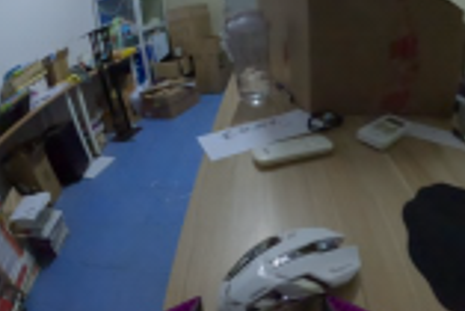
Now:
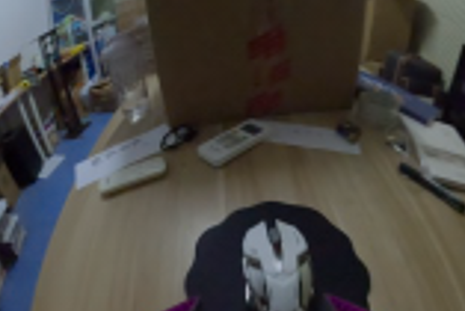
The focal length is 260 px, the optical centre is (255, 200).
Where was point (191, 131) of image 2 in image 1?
[337, 117]
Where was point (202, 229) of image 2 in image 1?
[401, 203]
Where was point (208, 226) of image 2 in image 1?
[405, 200]
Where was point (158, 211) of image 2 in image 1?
[344, 185]
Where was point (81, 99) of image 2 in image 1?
[131, 103]
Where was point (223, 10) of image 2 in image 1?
[374, 8]
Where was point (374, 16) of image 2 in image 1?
hidden
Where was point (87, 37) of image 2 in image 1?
[138, 40]
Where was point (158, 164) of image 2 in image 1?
[324, 141]
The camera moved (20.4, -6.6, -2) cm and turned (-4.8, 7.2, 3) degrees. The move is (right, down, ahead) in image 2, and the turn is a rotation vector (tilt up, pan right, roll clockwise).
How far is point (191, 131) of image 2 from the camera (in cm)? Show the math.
Same point in image 1: (337, 117)
Lens distortion: too large to triangulate
Depth ≈ 45.9 cm
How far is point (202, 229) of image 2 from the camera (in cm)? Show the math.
Same point in image 1: (401, 203)
Lens distortion: too large to triangulate
Depth ≈ 32.1 cm
